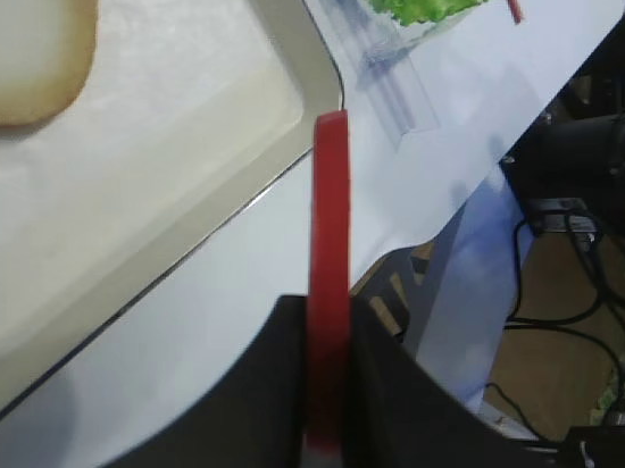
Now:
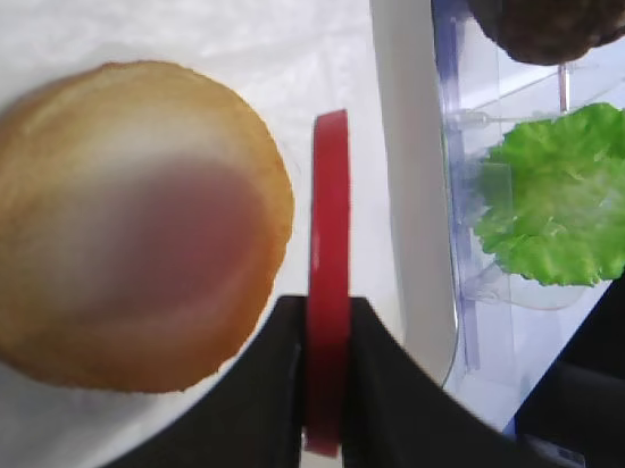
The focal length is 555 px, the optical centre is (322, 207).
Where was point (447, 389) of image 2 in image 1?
[383, 148]
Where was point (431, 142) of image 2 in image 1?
out of view
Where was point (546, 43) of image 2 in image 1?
out of view
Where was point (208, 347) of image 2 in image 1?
[35, 84]
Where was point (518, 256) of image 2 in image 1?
[409, 4]
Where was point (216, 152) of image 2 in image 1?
out of view
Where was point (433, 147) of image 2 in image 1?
out of view
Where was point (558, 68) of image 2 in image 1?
out of view
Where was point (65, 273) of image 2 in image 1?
out of view
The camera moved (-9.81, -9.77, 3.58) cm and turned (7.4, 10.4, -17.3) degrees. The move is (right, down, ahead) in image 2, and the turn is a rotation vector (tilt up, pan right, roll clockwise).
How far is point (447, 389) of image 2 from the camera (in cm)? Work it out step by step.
In image 1: (383, 148)
Lens distortion: small
Corrected for the turn = (383, 148) rotated by (-7.4, -10.4, 17.3) degrees = (287, 225)
Disparity in y = 225 − 389 = -164 px
Pixels from centre = 225 − 207 = 18 px
Depth = (focal length × move down − pixels from centre × move ahead) / disparity = (555 × (-9.77) − 18 × 3.58) / (-164) = (-5422.35 − 64.44) / (-164) = -5486.79 / (-164) = 33.5 cm
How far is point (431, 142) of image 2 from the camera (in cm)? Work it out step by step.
In image 1: out of view, so can't triangulate
Estimated depth ≈ 24.8 cm
